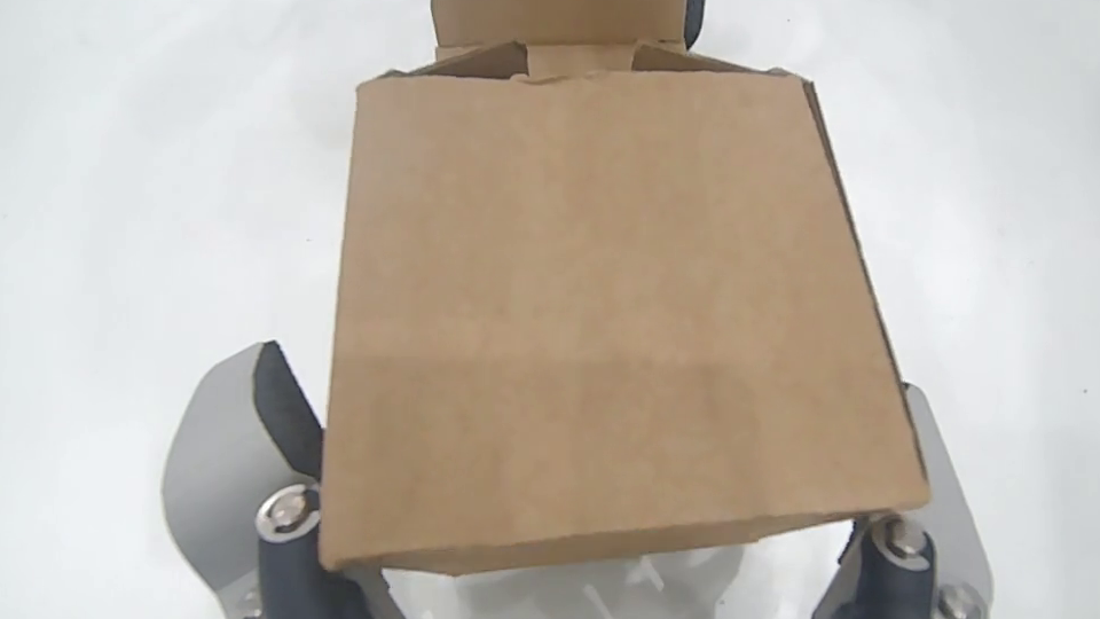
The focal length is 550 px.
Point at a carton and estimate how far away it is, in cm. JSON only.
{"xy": [594, 294], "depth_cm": 8.2}
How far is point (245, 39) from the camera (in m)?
0.196
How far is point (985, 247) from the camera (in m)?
0.189
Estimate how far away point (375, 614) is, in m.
0.075
